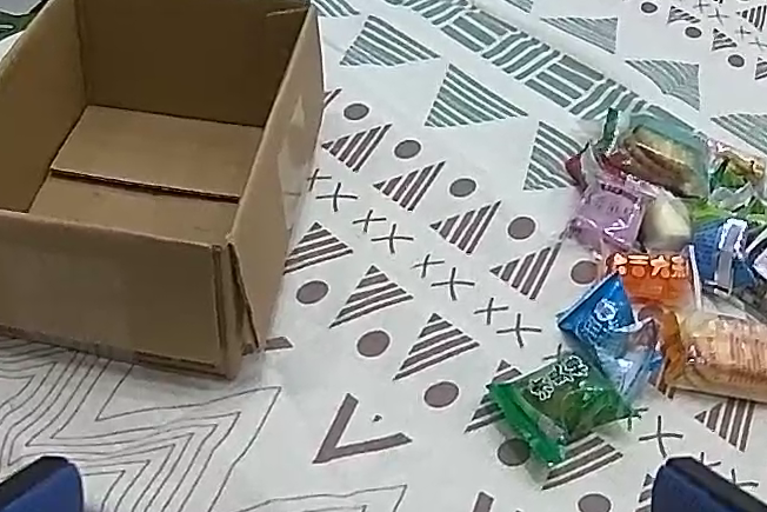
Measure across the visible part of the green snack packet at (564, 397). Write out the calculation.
True span ≈ 4.8 cm
Opposite edges: (513, 431), (601, 374)
Span in the image = √((601 − 513)² + (431 − 374)²) = 105 px
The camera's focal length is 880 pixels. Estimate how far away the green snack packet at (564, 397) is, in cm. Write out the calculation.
Distance from the camera = focal length × true span / span in the image = 880 × 4.8 / 105 = 40.2 cm
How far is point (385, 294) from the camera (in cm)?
46.3
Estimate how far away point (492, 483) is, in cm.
37.6
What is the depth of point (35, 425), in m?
0.378
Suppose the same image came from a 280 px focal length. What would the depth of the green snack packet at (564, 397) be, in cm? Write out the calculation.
Distance from the camera = focal length × true span / span in the image = 280 × 4.8 / 105 = 12.8 cm
